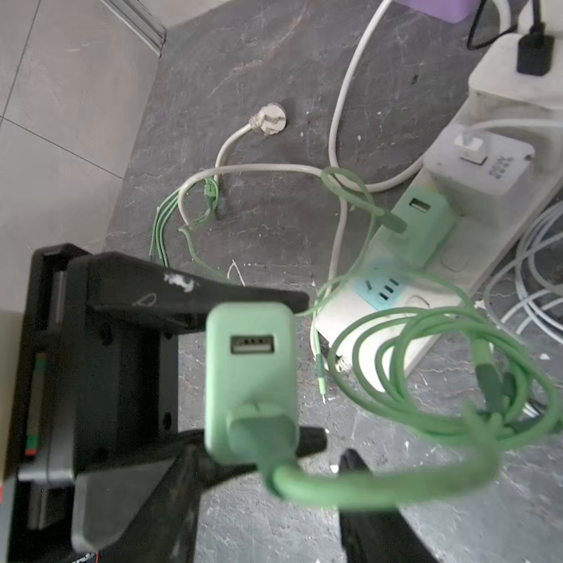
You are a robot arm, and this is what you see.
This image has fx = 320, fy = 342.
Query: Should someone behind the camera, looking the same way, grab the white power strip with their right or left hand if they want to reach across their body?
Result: Left
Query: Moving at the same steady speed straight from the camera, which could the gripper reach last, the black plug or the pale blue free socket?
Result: The pale blue free socket
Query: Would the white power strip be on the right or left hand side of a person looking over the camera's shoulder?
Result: Right
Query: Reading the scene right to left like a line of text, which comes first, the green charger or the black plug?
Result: The black plug
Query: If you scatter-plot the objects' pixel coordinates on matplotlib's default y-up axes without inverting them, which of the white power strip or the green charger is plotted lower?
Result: The white power strip
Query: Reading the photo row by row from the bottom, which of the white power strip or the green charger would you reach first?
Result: The green charger
